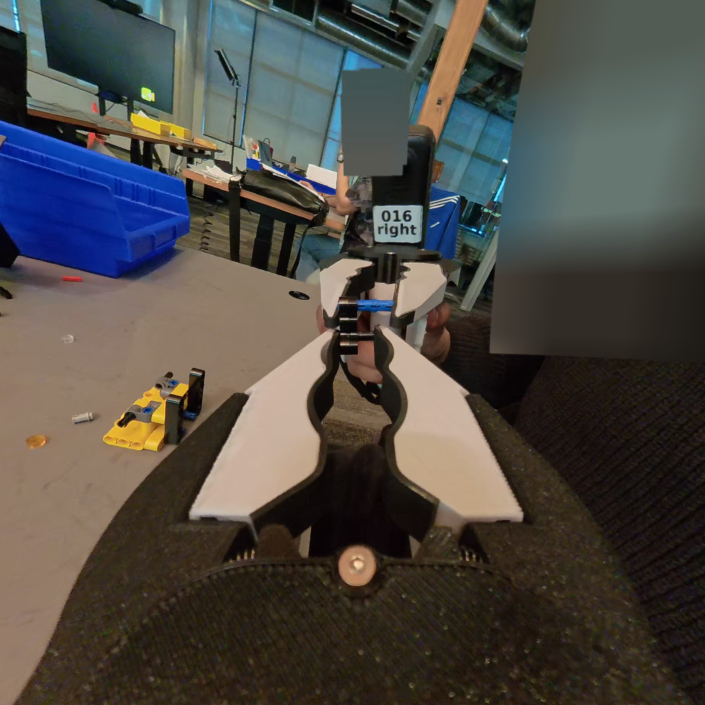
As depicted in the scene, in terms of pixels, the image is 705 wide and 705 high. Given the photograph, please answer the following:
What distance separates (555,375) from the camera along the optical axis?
24.9cm

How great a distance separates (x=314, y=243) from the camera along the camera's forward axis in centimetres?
196.5

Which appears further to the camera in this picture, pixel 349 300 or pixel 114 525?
pixel 349 300

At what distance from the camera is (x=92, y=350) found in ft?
0.896

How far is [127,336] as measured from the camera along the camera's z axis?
30.3cm

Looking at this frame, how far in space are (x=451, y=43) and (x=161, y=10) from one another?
17.809ft

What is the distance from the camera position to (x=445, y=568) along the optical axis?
5.0 cm

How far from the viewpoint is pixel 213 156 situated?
455.9 centimetres

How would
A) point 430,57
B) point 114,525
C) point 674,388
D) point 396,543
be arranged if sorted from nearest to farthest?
point 114,525 → point 674,388 → point 396,543 → point 430,57

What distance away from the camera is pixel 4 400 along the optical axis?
0.684ft

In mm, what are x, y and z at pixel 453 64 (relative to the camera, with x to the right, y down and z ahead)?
(685, -1945, 2215)

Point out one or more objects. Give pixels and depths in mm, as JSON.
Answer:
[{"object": "blue pin", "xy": [375, 305], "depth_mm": 145}, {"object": "black beam", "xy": [347, 322], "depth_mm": 140}]

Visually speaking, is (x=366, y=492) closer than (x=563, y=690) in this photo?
No

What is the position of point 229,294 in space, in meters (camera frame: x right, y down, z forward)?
(-0.170, -0.079, 0.453)

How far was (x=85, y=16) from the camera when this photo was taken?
154.00 inches

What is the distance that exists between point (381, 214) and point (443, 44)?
2804mm

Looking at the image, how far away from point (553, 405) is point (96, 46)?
20.292 feet

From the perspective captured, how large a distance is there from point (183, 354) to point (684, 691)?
1.208 ft
